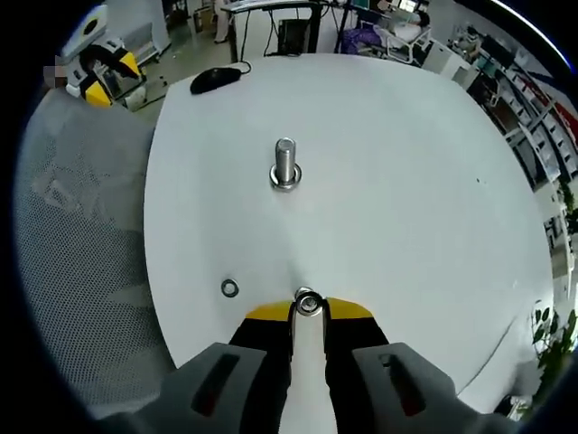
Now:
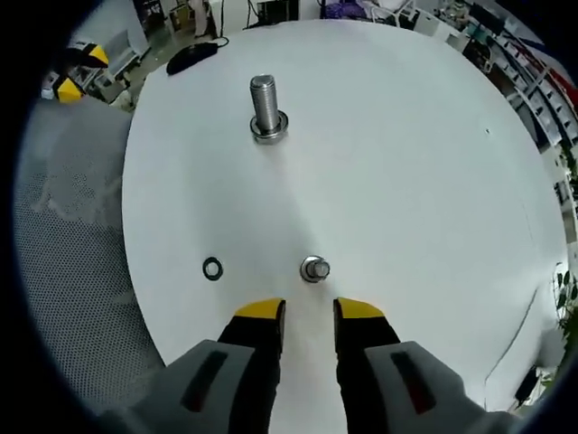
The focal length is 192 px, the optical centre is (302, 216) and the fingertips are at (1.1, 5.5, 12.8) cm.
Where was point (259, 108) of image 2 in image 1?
[280, 164]
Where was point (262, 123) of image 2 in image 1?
[280, 175]
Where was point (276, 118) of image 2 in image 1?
[292, 173]
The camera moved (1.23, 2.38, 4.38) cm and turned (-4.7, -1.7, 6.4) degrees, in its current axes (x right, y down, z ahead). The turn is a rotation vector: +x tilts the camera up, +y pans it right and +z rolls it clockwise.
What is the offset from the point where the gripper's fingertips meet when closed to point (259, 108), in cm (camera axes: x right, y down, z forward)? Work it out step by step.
Same point in image 1: (280, 164)
Lens distortion: too large to triangulate
Estimated depth ≈ 13.4 cm
Right of the camera ≈ -3.4 cm
Down from the camera ≈ -8.8 cm
From the fingertips = (right, down, depth) − fingertips = (-3.4, -8.8, 13.4) − (1.1, 5.5, 12.8) = (-4.5, -14.3, 0.6) cm
Would the fingertips close on that exact spot? no
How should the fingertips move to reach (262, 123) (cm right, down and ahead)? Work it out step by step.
Same point in image 1: (280, 175)
Lens distortion: too large to triangulate
Estimated depth ≈ 15.2 cm
Right of the camera ≈ -3.5 cm
Down from the camera ≈ -8.2 cm
From the fingertips = (right, down, depth) − fingertips = (-3.5, -8.2, 15.2) − (1.1, 5.5, 12.8) = (-4.6, -13.7, 2.4) cm
Would the fingertips close on that exact spot? no
